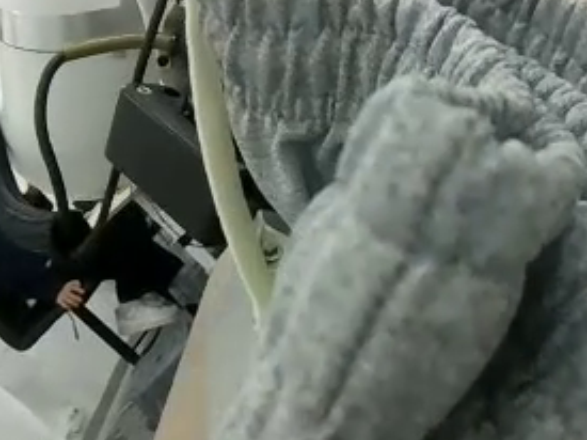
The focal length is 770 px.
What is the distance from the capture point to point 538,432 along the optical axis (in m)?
0.08

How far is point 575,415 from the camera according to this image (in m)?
0.07

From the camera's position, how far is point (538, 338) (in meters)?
0.08

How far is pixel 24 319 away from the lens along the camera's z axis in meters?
2.81

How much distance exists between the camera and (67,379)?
3.74 meters

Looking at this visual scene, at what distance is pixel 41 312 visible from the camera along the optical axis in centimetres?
283.3

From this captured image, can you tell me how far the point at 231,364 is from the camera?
556mm
